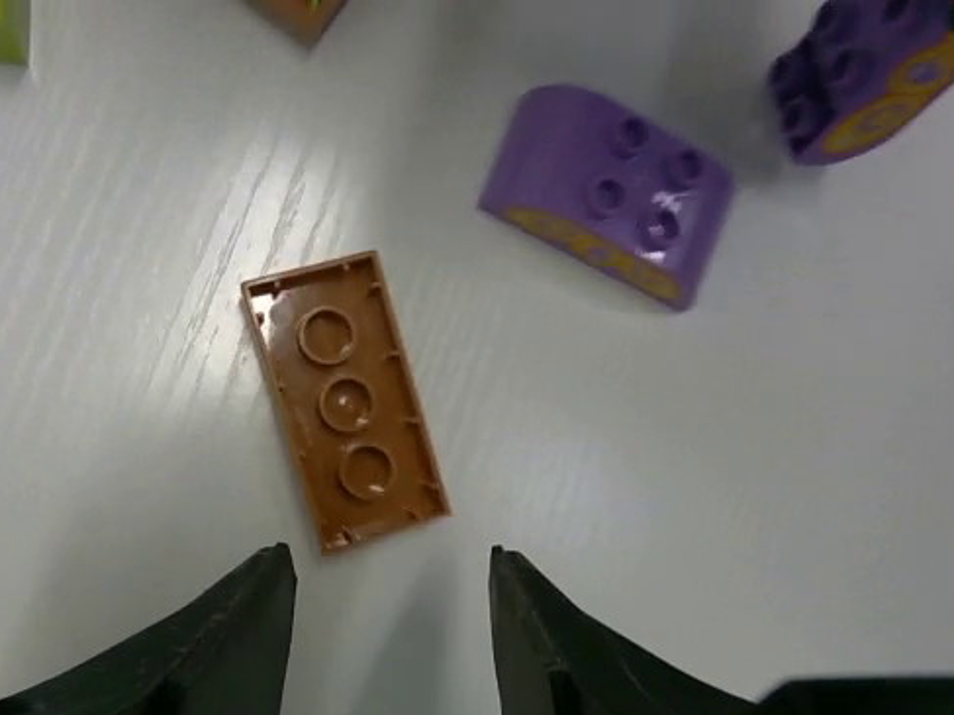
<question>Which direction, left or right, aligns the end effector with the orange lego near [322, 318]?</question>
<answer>left</answer>
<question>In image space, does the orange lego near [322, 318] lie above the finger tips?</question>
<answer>yes</answer>
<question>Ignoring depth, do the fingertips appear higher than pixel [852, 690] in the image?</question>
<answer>yes</answer>
